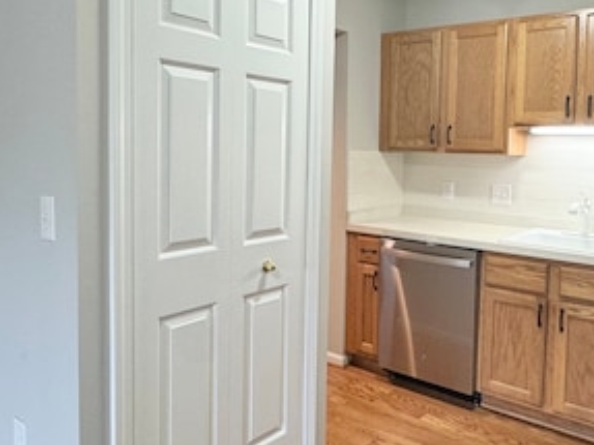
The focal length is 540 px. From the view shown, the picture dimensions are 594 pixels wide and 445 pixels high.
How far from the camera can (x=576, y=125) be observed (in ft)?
8.73

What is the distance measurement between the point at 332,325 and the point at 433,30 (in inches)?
78.5

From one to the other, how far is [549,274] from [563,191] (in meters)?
0.76

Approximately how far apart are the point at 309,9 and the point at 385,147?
160 centimetres

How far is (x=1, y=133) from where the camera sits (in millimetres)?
1900

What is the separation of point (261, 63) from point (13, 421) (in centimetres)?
142

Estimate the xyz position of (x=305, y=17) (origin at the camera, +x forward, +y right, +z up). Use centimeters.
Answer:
(209, 5, 80)

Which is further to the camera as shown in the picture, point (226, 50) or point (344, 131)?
point (344, 131)

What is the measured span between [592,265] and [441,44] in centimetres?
160

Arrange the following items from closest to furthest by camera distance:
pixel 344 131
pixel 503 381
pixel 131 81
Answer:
pixel 131 81 < pixel 503 381 < pixel 344 131

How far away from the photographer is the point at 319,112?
2.20 meters

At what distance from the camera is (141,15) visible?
64.8 inches

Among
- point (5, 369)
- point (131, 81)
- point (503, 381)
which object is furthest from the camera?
point (503, 381)

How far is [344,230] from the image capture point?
3.43 meters

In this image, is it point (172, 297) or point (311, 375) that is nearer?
point (172, 297)

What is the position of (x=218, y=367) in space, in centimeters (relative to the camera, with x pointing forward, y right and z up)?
(201, -25, -49)

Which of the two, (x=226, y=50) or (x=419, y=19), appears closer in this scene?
(x=226, y=50)

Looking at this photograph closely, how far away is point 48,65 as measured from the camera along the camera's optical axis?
1.65m

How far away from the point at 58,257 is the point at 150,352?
389 mm

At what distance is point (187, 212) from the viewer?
1846mm

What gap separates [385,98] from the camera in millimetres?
3497

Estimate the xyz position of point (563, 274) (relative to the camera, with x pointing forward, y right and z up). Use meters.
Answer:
(2.48, 1.31, -0.25)

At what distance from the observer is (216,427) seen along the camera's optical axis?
80.3 inches
